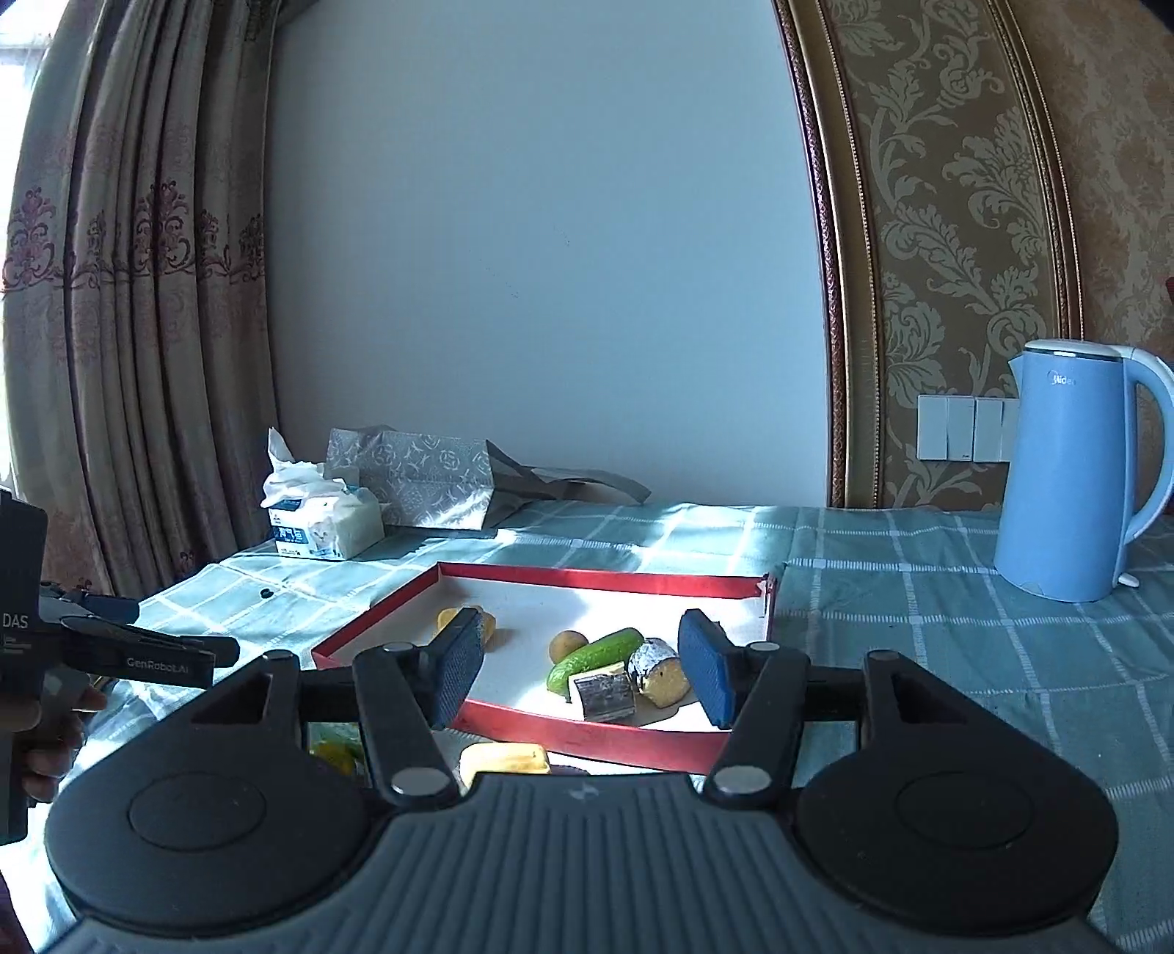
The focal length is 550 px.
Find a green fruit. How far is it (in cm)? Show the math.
Pixel: (609, 650)
Edge pixels: (548, 688), (638, 632)
Size in the image = sqrt((638 - 548)^2 + (688 - 632)^2) = 106 px
True size ≈ 7.1 cm
Distance = focal length * true size / size in the image = 550 * 7.1 / 106 = 36.8 cm
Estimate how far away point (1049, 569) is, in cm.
35.7
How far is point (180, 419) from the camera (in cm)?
91.2
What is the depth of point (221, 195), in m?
0.932
